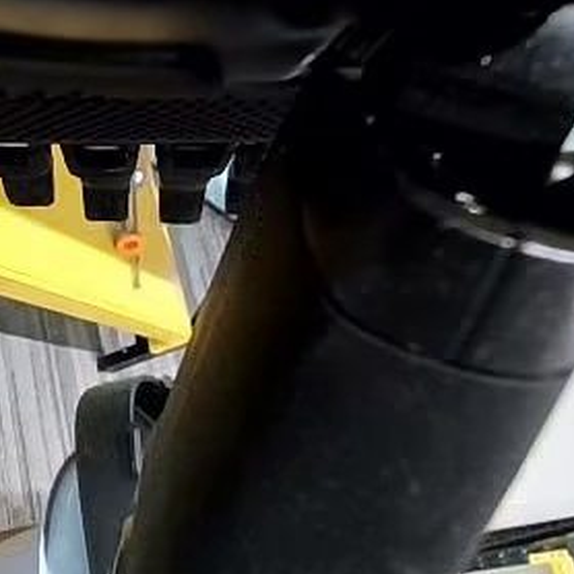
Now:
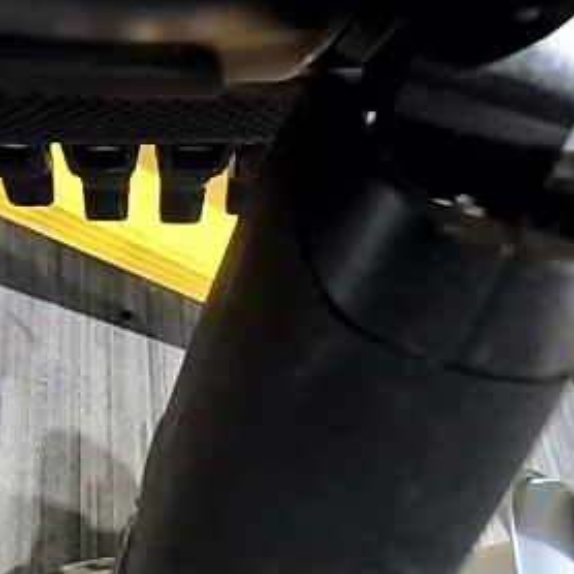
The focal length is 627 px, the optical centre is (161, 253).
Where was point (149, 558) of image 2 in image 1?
on the gripper
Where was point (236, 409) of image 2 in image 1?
on the gripper
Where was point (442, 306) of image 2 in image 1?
on the gripper
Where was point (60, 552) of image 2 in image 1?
out of view
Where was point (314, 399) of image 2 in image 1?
on the gripper
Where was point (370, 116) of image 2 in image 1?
on the gripper
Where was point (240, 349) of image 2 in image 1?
on the gripper
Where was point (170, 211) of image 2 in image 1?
on the gripper
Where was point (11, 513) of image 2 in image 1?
out of view
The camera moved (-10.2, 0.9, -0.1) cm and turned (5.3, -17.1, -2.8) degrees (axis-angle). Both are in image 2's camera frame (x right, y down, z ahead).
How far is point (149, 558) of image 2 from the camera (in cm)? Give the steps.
In image 1: it moves with the camera, so can't triangulate
Depth ≈ 8.8 cm
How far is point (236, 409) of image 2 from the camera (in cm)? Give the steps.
In image 1: it moves with the camera, so can't triangulate
Depth ≈ 7.3 cm
